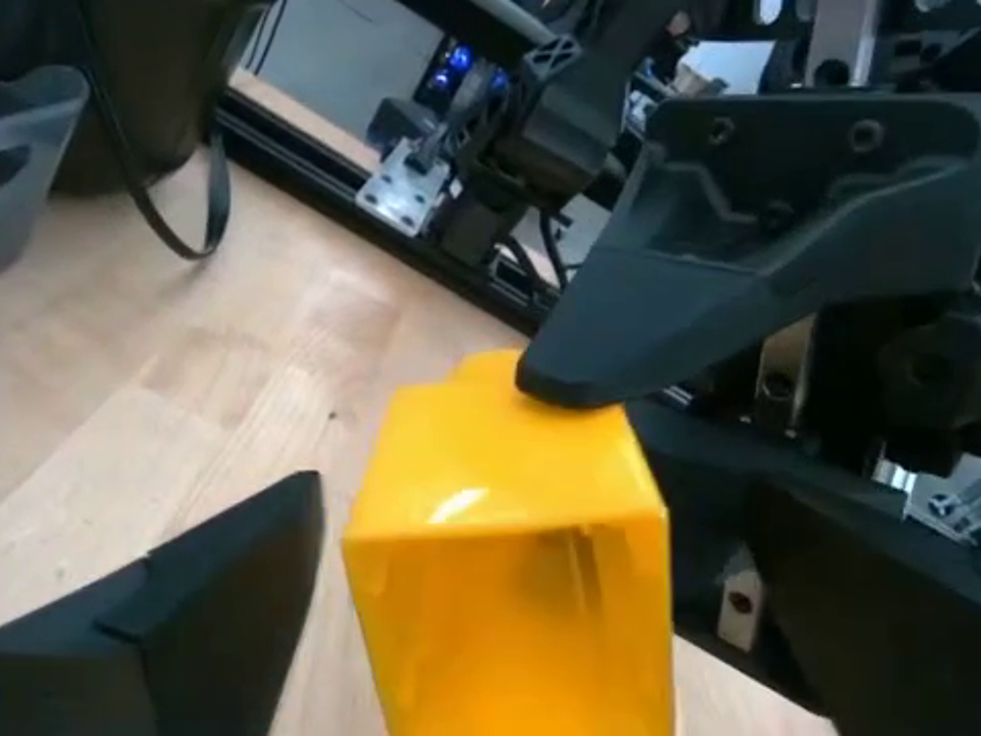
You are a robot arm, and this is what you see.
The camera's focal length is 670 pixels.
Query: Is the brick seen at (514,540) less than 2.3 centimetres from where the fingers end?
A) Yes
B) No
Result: B) No
